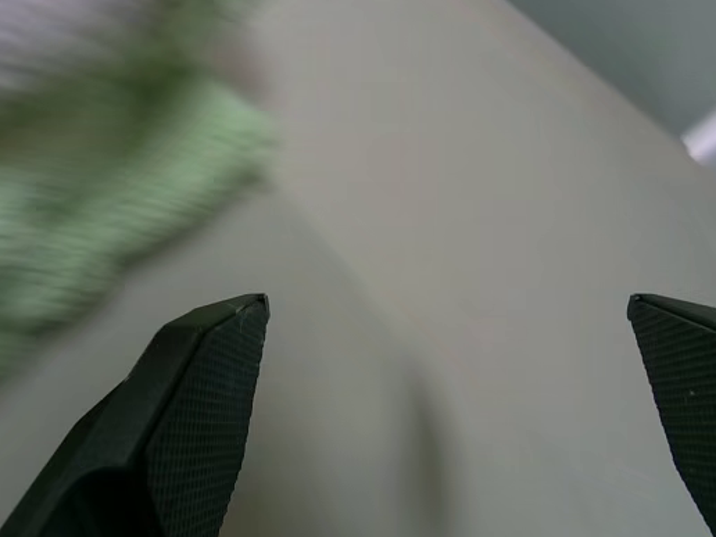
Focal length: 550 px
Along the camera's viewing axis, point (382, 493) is 160 mm out.
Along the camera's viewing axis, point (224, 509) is 81 mm out.
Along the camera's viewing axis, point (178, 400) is 67 mm out.
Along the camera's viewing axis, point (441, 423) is 189 mm out.
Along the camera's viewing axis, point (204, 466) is 73 mm out.
